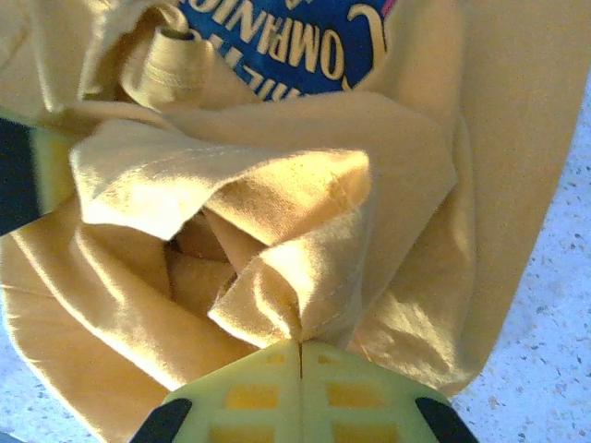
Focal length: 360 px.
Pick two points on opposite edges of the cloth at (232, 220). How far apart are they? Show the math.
True size ≈ 22.5 cm
Edge pixels: (39, 220), (542, 220)
Size in pixels = 542 − 39 = 503 px
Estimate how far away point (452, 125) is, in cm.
15.5
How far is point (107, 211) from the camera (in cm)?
11.0
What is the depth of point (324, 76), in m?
0.183
